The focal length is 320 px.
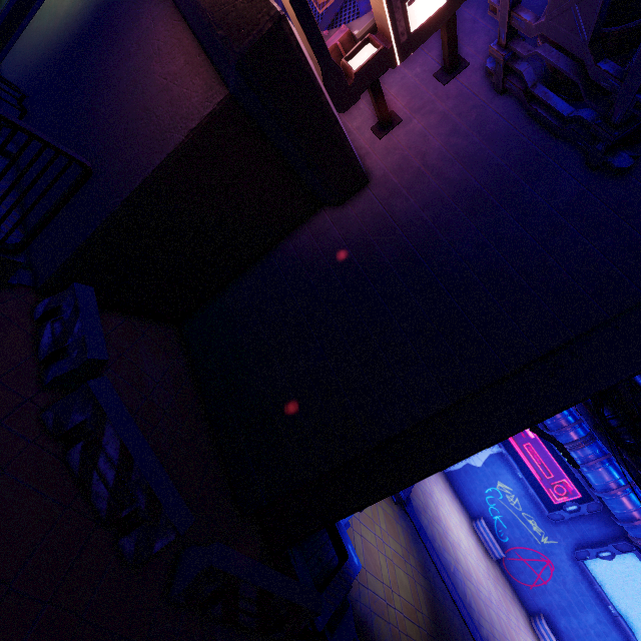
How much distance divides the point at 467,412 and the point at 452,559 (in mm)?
13495

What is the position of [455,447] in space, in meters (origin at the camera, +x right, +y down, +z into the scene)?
(2.28, 2.14, 5.42)

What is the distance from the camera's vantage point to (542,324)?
485 centimetres

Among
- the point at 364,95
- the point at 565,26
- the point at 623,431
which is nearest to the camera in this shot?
the point at 565,26

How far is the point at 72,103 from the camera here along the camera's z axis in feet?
20.9

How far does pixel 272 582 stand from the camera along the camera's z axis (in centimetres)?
505

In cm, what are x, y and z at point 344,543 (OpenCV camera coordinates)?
(58, 551, 792)

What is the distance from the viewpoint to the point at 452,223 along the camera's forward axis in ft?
18.7

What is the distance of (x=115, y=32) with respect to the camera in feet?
20.2

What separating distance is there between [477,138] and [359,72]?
94.8 inches

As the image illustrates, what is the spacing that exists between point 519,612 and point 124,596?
24004mm

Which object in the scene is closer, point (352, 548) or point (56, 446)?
point (56, 446)

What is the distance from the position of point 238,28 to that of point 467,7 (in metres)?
5.42

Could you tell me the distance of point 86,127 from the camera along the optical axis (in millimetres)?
5914

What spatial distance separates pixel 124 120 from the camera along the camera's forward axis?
212 inches

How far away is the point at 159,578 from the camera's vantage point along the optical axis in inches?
181

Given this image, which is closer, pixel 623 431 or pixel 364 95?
pixel 364 95

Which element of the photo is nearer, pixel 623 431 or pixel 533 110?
pixel 533 110

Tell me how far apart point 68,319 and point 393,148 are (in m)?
6.64

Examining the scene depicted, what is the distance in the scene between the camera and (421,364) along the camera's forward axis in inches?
216

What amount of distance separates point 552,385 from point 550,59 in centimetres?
467

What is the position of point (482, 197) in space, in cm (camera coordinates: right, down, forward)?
(282, -214, 558)

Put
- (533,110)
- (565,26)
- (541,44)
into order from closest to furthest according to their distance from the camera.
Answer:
(565,26) → (541,44) → (533,110)
